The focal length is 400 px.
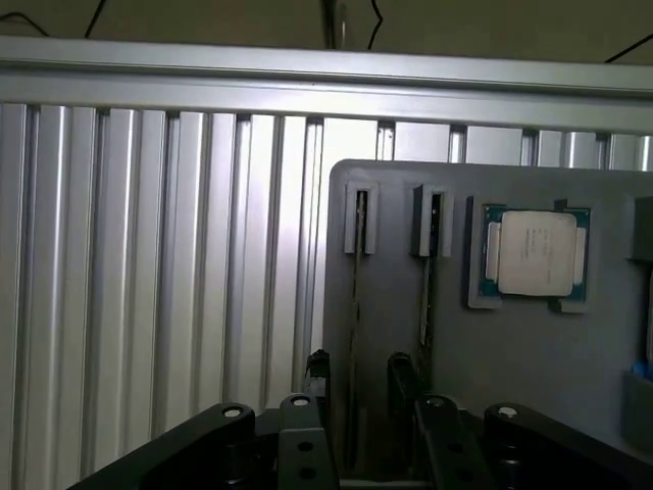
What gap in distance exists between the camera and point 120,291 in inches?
8.87

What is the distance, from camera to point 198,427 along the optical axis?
0.091 metres

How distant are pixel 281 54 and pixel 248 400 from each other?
194 millimetres

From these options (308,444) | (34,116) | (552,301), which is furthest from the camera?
(34,116)

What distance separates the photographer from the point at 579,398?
21.2 centimetres

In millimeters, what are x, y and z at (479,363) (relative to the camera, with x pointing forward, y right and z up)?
(213, 82, -61)

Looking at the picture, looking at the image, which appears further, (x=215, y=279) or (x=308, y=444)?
(x=215, y=279)

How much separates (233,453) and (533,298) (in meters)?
0.179

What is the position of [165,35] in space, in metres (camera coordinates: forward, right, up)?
(1.060, -0.426, 0.571)

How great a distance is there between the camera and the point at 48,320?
226 millimetres

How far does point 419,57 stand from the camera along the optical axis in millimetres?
220

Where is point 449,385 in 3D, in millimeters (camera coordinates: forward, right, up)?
(213, 66, -72)

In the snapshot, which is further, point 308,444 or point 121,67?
point 121,67

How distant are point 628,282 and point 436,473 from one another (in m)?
0.195

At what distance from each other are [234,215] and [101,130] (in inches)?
3.64

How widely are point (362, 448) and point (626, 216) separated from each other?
184 millimetres

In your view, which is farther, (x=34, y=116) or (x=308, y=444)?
(x=34, y=116)

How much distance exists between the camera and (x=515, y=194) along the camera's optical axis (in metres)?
0.211

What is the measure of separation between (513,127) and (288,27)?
3.275 feet

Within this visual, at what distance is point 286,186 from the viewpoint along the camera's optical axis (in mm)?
224

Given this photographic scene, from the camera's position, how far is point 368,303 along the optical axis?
213 millimetres

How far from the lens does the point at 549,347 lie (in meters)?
0.212

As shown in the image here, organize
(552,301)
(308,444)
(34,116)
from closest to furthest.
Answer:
1. (308,444)
2. (552,301)
3. (34,116)
